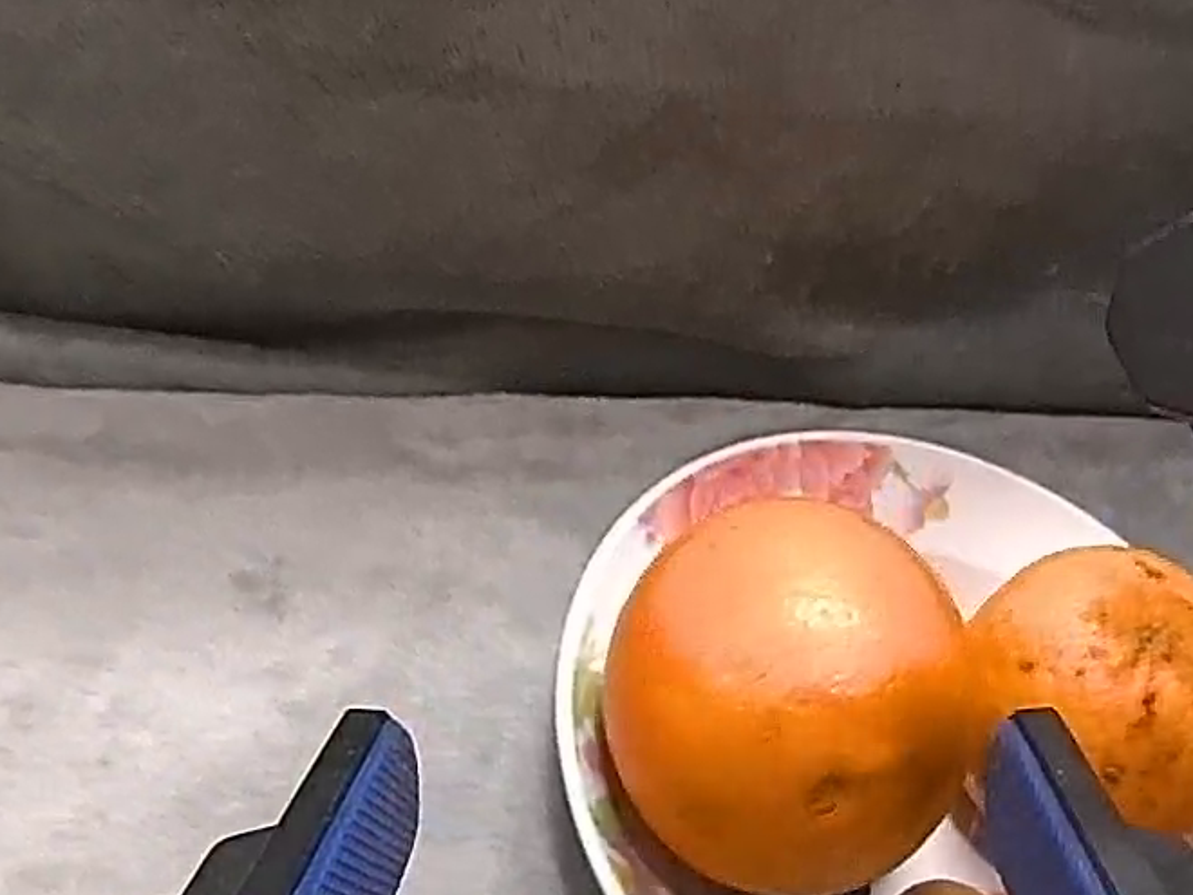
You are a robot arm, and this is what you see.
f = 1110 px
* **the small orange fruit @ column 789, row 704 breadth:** 6cm.
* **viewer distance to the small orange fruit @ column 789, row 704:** 16cm.
